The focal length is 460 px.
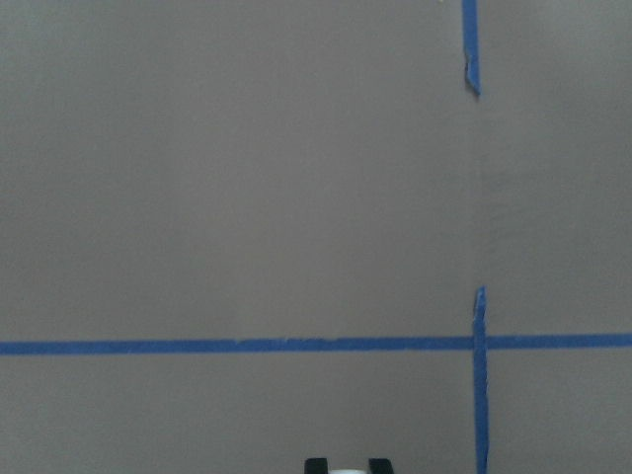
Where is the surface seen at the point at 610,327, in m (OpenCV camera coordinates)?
(0.201, 0.060, 0.311)

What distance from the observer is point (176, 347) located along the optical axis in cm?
31.6

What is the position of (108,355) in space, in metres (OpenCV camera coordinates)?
(-0.144, 0.080, 0.317)

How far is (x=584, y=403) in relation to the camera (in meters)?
0.312

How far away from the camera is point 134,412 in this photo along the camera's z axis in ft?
1.042

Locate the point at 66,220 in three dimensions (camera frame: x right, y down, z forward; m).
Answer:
(-0.171, -0.013, 0.314)

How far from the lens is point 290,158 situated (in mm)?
311

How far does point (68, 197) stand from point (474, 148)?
278 mm

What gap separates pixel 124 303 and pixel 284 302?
0.361 ft

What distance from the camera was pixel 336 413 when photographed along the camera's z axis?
31.5 centimetres

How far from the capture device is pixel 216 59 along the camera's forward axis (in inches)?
12.20

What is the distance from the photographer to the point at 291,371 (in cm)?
31.5

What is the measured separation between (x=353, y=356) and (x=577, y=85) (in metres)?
0.238

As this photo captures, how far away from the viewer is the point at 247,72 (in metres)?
0.310

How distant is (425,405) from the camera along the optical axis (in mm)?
314

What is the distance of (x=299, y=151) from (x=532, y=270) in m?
0.177

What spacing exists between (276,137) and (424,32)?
0.122 metres

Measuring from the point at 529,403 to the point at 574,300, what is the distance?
0.251ft
